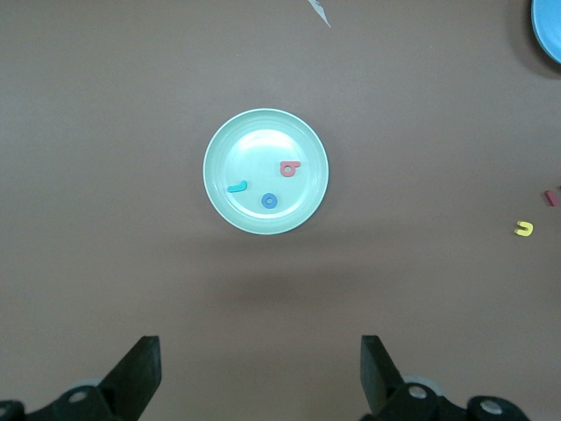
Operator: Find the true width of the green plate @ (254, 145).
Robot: 19.9 cm.
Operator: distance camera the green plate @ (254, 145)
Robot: 54.8 cm.
